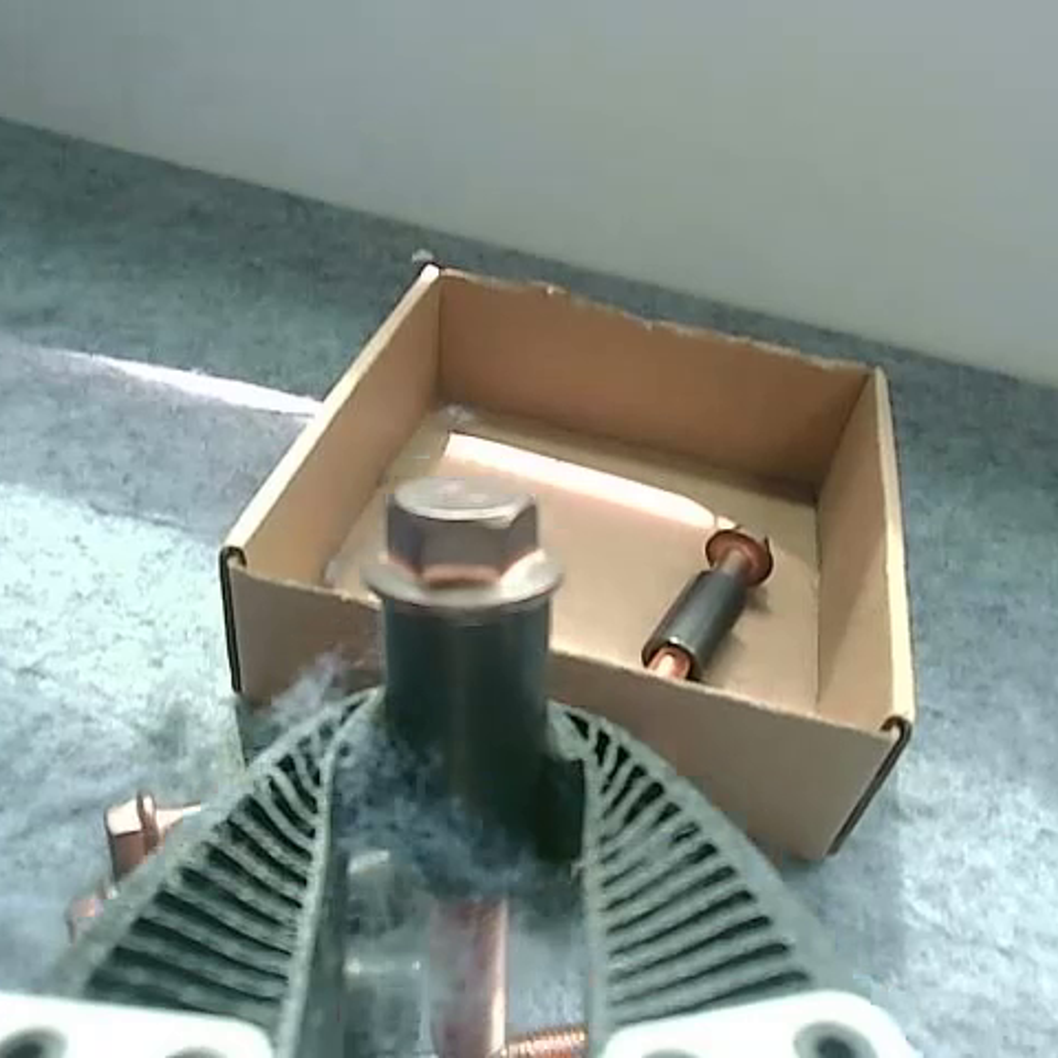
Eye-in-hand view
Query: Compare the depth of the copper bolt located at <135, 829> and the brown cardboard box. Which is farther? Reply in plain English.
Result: Of the two, the copper bolt located at <135, 829> and the brown cardboard box, the farther is the brown cardboard box.
